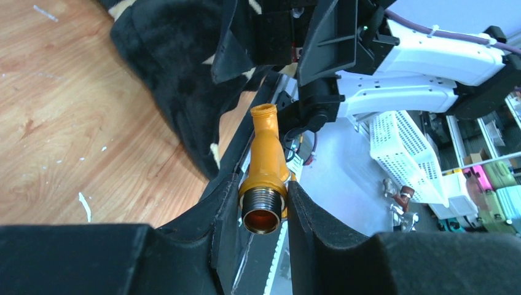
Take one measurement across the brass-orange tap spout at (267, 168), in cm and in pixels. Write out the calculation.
Actual size ≈ 2.4 cm
Edge pixels: (248, 168), (288, 170)
Size in pixels = sqrt((288 - 248)^2 + (170 - 168)^2) = 40 px
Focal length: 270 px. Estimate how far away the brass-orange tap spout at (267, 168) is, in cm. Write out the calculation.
Distance from the camera = focal length * actual size / size in pixels = 270 * 2.4 / 40 = 16.2 cm
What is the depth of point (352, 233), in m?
0.076
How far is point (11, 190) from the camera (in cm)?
25.0
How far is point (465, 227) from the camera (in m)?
3.305
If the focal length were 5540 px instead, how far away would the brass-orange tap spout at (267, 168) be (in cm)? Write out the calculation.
Distance from the camera = focal length * actual size / size in pixels = 5540 * 2.4 / 40 = 332.4 cm
